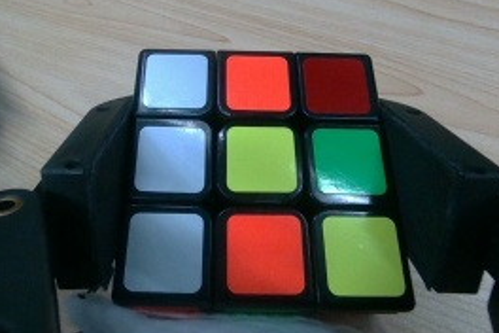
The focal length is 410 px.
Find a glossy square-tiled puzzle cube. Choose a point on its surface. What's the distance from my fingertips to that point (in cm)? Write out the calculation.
Where the fingertips would meet: pixel (243, 141), depth ≈ 11.2 cm
Glossy square-tiled puzzle cube: pixel (263, 222), depth ≈ 8.6 cm
Ahead = object depth − fingertip depth = 8.6 − 11.2 = -2.6 cm
Right of the fingertips ≈ 0.2 cm
Down from the fingertips ≈ 1.5 cm
Total distance = √(ahead² + right² + down²) = √((-2.6)² + 0.2² + 1.5²) = 3.0 cm
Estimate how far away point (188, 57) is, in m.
0.11
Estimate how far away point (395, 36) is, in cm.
20.8
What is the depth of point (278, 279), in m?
0.08
